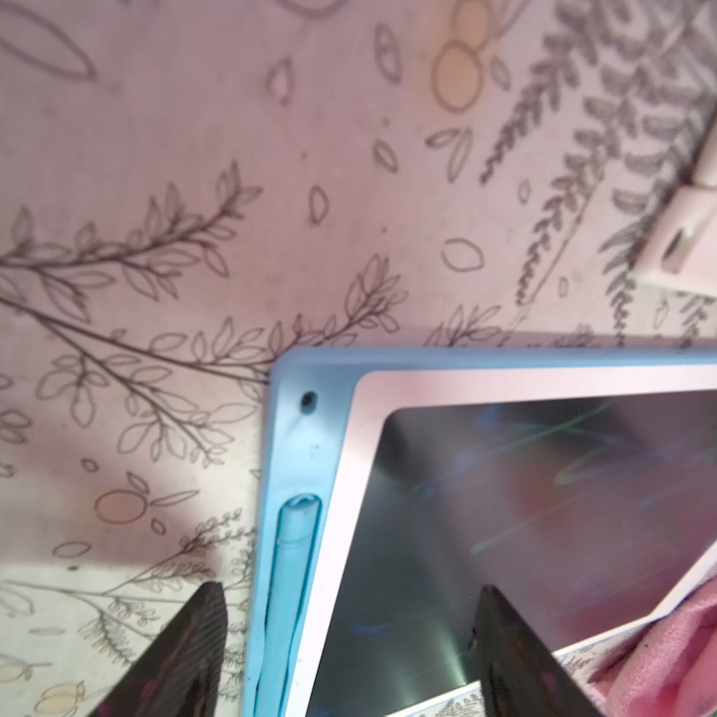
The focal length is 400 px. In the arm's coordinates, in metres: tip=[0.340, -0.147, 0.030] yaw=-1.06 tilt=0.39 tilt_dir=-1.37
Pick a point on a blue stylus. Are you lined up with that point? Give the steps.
Blue stylus: pixel (293, 559)
Going straight down, the gripper lands at: (343, 547)
Offset right in the picture ≈ -0.014 m
Offset up in the picture ≈ 0.002 m
Picture right, in the arm's axes = (cos(yaw), sin(yaw)) = (cos(-1.06), sin(-1.06)) = (0.489, -0.872)
Picture up, in the arm's axes = (-sin(yaw), cos(yaw)) = (0.872, 0.489)
Move = offset right × picture right + offset up × picture up = -0.014 × (0.489, -0.872) + 0.002 × (0.872, 0.489) = (-0.005, 0.013) m
New position = tip + move = (0.340, -0.147) + (-0.005, 0.013) = (0.335, -0.134) m
Distance to move = √((-0.005)² + 0.013²) = 0.014 m
Lined up (within 0.02 m)? 0.014 < 0.02, so yes
